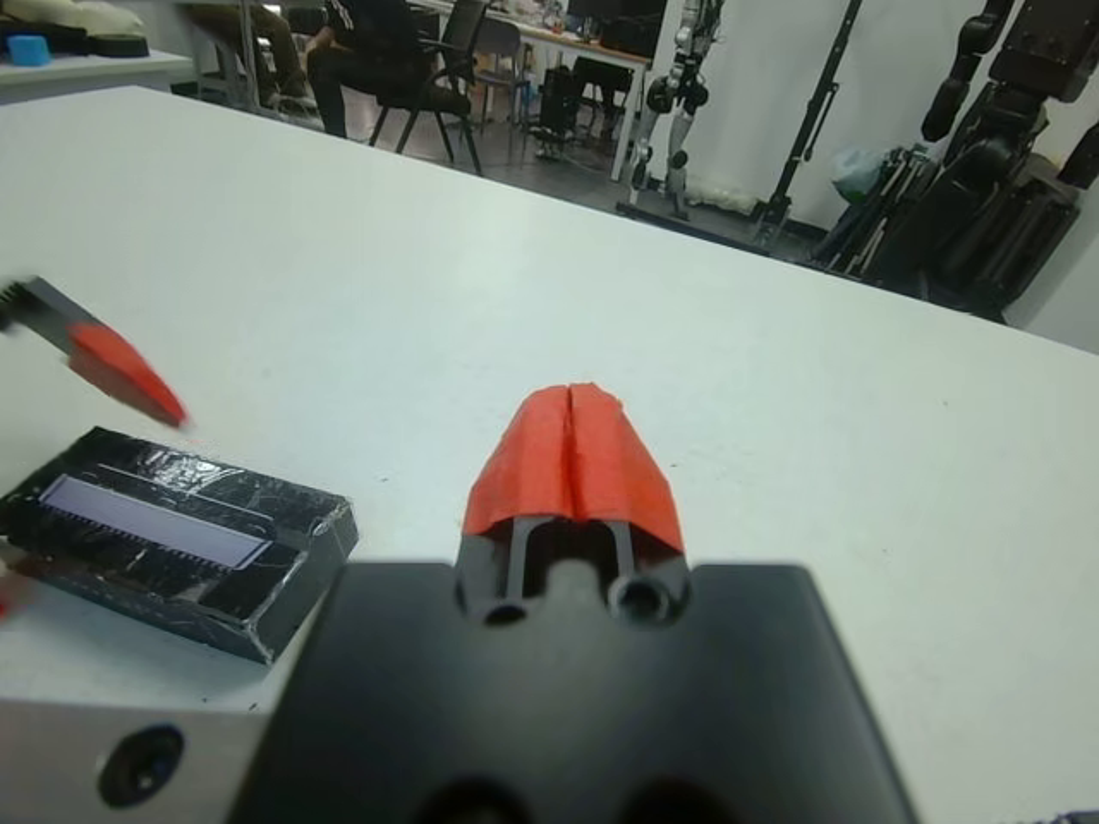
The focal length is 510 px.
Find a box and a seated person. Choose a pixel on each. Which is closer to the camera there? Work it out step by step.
Box: at (208, 575), depth ≈ 16.8 cm
Seated person: at (370, 42), depth ≈ 253.9 cm
Compare the depths: 16.8 < 253.9
Closer: box
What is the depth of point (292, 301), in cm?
35.1
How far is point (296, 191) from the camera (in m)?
0.504
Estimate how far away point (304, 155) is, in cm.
59.1
